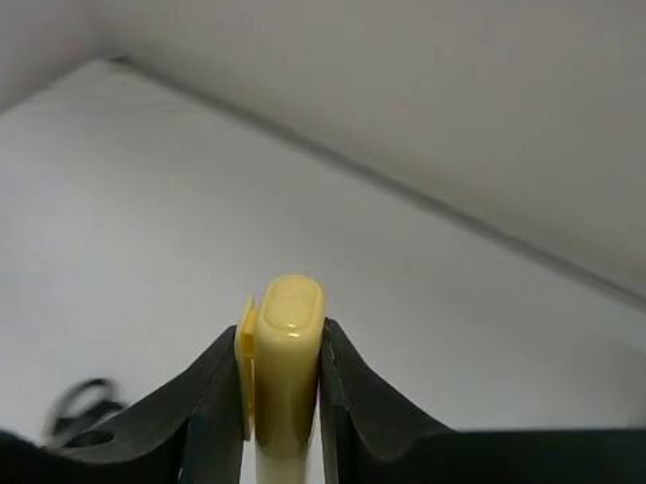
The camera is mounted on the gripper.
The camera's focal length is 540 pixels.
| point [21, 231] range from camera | 22.4in |
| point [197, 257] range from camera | 20.9in |
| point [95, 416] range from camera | 16.6in |
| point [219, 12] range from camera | 24.0in |
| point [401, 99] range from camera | 20.6in |
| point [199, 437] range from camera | 3.1in |
